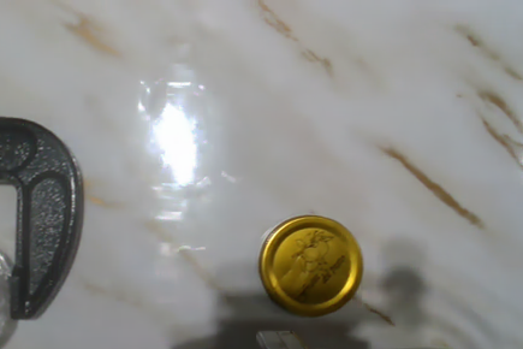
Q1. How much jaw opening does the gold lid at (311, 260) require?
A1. The true width of the gold lid at (311, 260) is 0.070 metres.

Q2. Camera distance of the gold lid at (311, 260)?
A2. The range from the camera to the gold lid at (311, 260) is 0.376 metres.

